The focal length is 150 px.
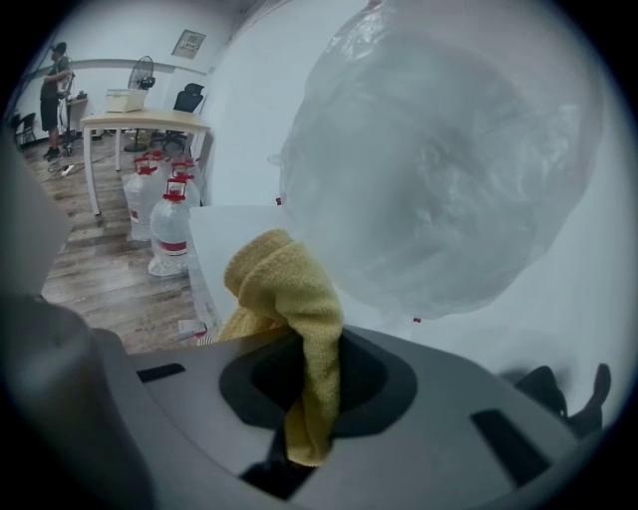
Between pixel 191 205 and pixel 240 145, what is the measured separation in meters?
0.426

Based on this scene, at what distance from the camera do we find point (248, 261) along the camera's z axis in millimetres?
88

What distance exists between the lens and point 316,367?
3.25 inches

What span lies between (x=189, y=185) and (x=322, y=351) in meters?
1.073

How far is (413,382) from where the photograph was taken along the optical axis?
1.67 inches

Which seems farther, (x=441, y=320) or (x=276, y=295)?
(x=441, y=320)

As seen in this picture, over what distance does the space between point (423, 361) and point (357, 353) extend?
0.112 feet

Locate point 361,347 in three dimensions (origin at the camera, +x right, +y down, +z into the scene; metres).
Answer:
(0.021, 0.050, 0.072)

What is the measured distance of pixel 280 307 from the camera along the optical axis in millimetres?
87

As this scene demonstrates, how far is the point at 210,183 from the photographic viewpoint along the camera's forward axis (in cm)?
91.8

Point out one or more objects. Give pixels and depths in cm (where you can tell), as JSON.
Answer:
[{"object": "bottle", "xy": [438, 158]}, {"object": "cloth", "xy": [288, 298], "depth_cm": 8.6}]

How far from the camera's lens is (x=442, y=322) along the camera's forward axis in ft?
0.774

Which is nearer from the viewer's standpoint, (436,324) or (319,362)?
(319,362)

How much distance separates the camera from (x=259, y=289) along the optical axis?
8.6 cm

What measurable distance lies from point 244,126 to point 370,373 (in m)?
0.951

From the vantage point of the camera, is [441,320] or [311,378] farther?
[441,320]

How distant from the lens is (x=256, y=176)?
540mm

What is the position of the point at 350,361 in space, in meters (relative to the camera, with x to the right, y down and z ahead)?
(0.017, 0.064, 0.078)
